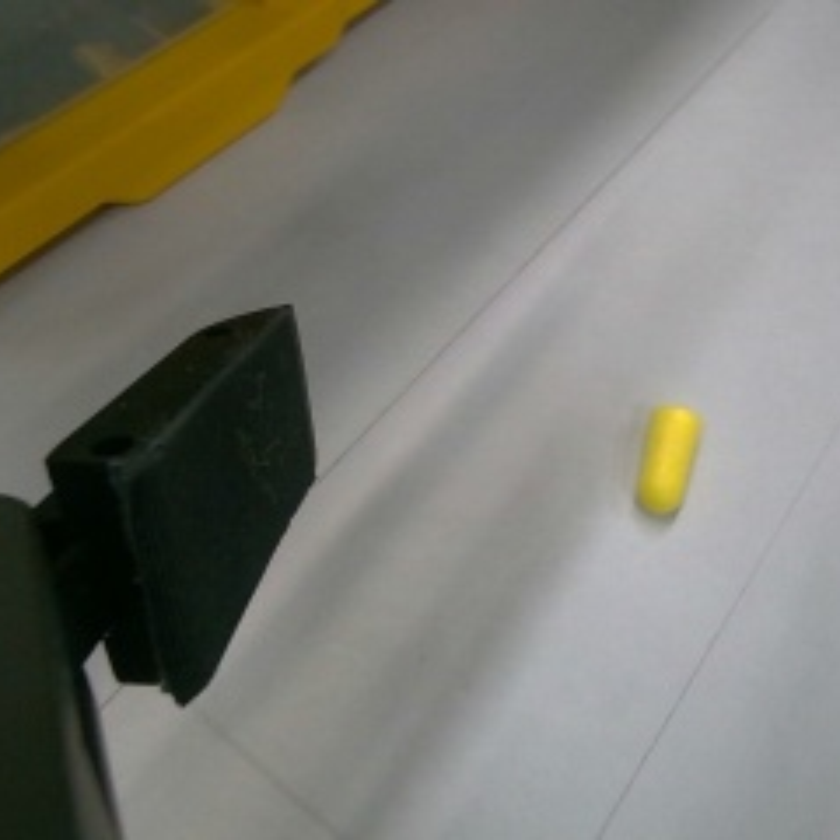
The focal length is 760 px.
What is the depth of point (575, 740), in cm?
15.2
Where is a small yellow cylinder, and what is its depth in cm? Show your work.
Position in the image: (673, 442)
Edge pixels: (659, 516), (678, 406)
Apparent size = √((678 - 659)² + (516 - 406)²) = 112 px
Real size ≈ 2.6 cm
Distance = focal length × real size / apparent size = 760 × 2.6 / 112 = 17.6 cm
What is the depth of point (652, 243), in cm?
21.4
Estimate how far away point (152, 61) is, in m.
0.189
